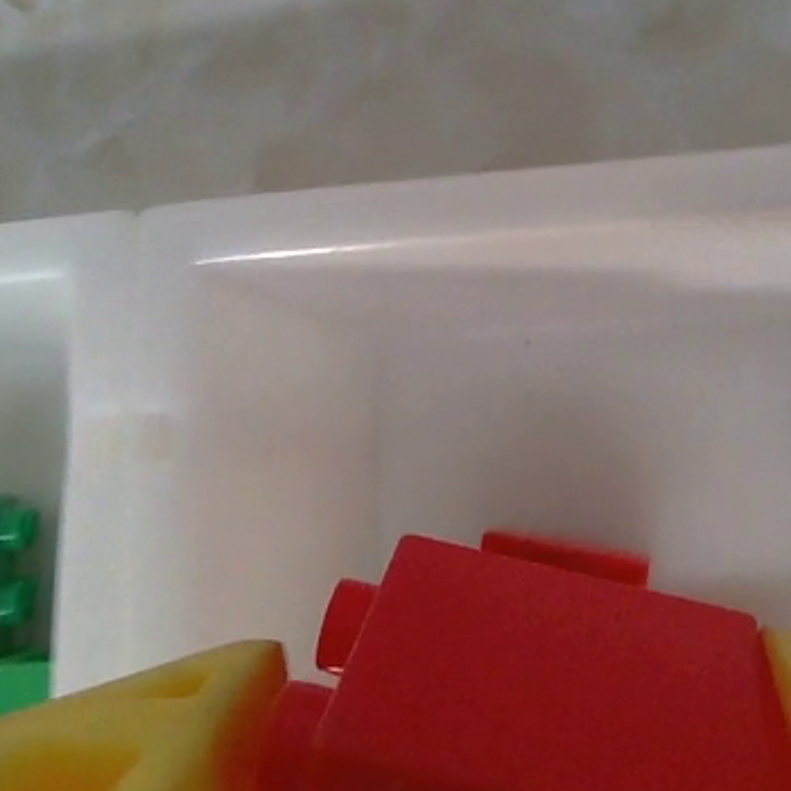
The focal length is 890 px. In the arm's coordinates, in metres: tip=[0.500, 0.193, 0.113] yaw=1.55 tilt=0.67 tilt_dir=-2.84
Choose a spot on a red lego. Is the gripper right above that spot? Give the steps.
Red lego: at (552, 676)
Going straight down, the gripper lands at: (512, 682)
Gap right in the picture: about 0.007 m
Gap up in the picture: about 0.003 m
Picture right, in the arm's axes = (cos(yaw), sin(yaw)) = (cos(1.55), sin(1.55)) = (0.021, 1.000)
Picture up, in the arm's axes = (-sin(yaw), cos(yaw)) = (-1.000, 0.021)
Move = gap right * picture right + gap up * picture up = 0.007 * (0.021, 1.000) + 0.003 * (-1.000, 0.021) = (-0.003, 0.007) m
New position = tip + move = (0.500, 0.193) + (-0.003, 0.007) = (0.497, 0.200) m
Distance to move = sqrt((-0.003)^2 + 0.007^2) = 0.008 m
Lined up (within 0.02 m)? 0.008 < 0.02, so yes
